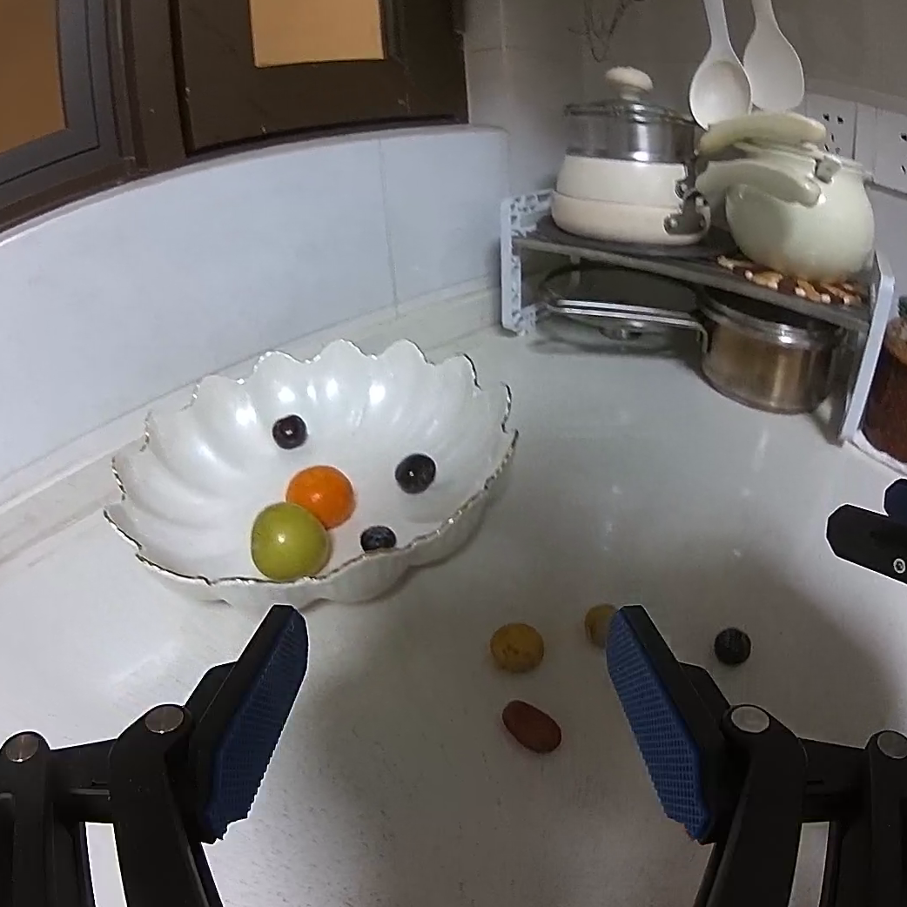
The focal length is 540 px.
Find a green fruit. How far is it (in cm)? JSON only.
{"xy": [290, 545], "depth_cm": 29.3}
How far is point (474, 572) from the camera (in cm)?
32.8
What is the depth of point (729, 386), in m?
0.477
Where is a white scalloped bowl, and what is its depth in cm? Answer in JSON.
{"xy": [203, 470], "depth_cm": 39.4}
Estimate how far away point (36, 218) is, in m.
0.300
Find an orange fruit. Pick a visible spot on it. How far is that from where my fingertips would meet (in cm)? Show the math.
Where the fingertips would meet: at (455, 613), depth ≈ 13.1 cm
Orange fruit: at (319, 490), depth ≈ 33.9 cm
Ahead = object depth - fingertip depth = 33.9 - 13.1 = 20.8 cm
Right of the fingertips ≈ -8.8 cm
Down from the fingertips ≈ -2.4 cm
Straight-line distance = √(ahead² + right² + down²) = √(20.8² + (-8.8)² + (-2.4)²) = 22.7 cm
